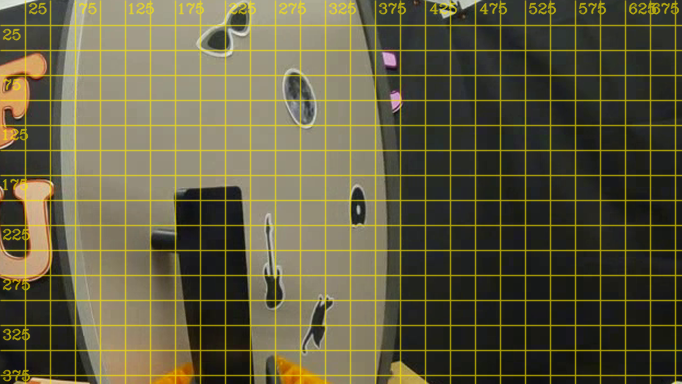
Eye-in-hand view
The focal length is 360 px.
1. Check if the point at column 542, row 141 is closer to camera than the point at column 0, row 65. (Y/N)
N
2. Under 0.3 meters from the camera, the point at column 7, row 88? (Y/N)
N
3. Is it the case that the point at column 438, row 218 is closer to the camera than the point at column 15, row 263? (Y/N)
N
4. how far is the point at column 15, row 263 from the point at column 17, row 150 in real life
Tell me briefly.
Looks like 0.344 meters.
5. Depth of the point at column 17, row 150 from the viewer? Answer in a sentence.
Its depth is about 0.626 meters.
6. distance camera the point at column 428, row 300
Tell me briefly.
1.137 meters, roughly.
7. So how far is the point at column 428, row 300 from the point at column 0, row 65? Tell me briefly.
Somewhere around 1.585 meters.
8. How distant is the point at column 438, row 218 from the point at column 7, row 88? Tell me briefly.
Roughly 1.384 meters.
